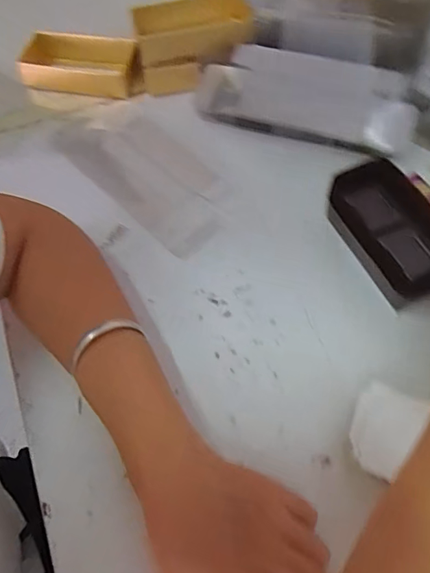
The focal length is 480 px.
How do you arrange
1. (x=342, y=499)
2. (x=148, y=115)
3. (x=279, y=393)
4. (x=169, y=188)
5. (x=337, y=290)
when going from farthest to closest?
1. (x=148, y=115)
2. (x=169, y=188)
3. (x=337, y=290)
4. (x=279, y=393)
5. (x=342, y=499)

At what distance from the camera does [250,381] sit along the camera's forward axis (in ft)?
1.164

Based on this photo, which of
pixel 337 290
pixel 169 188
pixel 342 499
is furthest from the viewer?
pixel 169 188

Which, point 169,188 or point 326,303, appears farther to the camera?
point 169,188

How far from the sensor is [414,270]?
37.4 centimetres

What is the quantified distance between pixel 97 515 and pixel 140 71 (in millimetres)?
415

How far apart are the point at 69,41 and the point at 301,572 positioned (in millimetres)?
543

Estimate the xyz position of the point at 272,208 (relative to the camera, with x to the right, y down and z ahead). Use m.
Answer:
(0.052, -0.070, 0.429)

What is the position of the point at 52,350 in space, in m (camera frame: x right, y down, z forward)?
(-0.116, 0.045, 0.342)

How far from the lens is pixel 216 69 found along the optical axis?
48.0cm

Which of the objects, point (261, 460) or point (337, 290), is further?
point (337, 290)

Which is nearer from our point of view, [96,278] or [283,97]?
[96,278]

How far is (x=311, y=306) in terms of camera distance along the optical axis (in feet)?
1.250

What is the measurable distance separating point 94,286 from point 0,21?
79.7 centimetres

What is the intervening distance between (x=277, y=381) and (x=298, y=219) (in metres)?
0.149

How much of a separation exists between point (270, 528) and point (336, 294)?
0.186 meters

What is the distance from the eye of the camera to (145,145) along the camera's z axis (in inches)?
18.93

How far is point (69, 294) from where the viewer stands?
34.1cm

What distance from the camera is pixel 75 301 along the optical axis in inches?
13.43

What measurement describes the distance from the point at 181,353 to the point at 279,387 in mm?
78

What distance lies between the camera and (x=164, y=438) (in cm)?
29.4

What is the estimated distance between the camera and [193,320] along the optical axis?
379 millimetres

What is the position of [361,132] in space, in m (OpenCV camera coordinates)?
(0.145, -0.152, 0.470)
